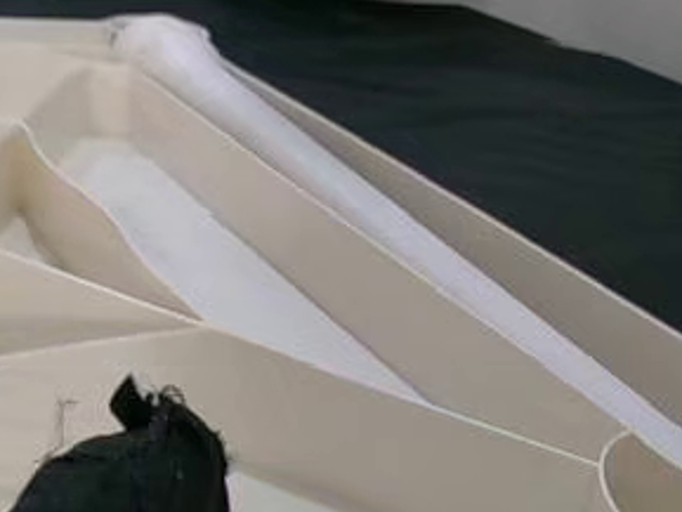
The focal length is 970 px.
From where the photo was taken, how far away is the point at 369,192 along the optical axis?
13.74 inches

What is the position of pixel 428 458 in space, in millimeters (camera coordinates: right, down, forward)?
(20, 47, 222)

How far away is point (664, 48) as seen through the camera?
80.7 cm

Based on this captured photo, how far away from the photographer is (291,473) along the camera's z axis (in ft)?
0.764

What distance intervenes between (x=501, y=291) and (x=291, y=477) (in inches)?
3.72

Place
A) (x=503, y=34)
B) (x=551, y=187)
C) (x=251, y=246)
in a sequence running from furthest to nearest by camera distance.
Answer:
1. (x=503, y=34)
2. (x=551, y=187)
3. (x=251, y=246)

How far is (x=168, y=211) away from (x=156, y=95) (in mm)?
89

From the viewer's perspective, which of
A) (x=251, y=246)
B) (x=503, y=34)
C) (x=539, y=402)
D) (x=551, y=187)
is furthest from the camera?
(x=503, y=34)

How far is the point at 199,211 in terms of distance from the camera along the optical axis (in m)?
0.378

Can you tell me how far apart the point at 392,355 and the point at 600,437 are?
0.254ft

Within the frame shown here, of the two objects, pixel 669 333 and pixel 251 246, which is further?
pixel 251 246

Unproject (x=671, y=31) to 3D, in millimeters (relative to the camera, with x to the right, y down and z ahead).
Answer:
(278, -188, 802)

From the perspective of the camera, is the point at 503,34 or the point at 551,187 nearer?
the point at 551,187

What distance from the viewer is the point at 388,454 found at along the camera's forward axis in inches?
8.87

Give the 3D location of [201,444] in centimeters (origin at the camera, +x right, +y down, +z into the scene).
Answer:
(-1.4, 1.9, 9.9)

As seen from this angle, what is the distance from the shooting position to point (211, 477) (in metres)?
0.101

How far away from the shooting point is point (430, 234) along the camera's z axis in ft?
1.074

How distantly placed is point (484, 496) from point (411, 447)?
20mm

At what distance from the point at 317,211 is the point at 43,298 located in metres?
0.100

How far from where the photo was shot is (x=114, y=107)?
456 millimetres

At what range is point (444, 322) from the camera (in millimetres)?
275

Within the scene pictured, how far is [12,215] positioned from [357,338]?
5.05 inches
